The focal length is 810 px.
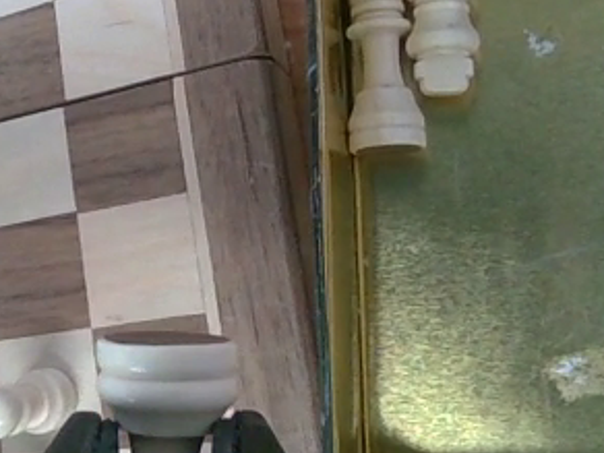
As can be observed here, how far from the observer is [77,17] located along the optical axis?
205 millimetres

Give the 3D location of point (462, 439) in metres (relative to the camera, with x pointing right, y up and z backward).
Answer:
(0.036, -0.049, -0.199)

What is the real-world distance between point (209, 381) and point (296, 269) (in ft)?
0.333

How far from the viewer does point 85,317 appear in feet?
0.657

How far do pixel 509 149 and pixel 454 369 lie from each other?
5.3cm

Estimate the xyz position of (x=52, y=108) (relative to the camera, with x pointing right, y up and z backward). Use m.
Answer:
(-0.066, 0.031, -0.207)

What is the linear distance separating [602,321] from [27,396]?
13.2cm

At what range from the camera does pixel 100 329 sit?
19.9 centimetres

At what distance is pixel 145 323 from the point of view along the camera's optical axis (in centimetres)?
19.6

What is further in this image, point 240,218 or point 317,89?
point 240,218

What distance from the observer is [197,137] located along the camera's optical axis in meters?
0.195

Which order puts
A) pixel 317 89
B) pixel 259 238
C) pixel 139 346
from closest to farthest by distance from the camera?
pixel 139 346, pixel 317 89, pixel 259 238

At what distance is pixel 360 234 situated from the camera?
0.668 feet

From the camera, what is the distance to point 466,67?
193 mm

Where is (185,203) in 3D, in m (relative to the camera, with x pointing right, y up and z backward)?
(-0.028, 0.006, -0.195)

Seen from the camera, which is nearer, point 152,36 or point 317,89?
point 317,89

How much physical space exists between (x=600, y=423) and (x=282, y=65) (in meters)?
0.109

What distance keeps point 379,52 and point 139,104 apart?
60 millimetres

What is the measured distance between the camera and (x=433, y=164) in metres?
0.203

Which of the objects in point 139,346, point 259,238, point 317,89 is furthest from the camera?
point 259,238

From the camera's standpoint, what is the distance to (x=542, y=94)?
20.0 centimetres
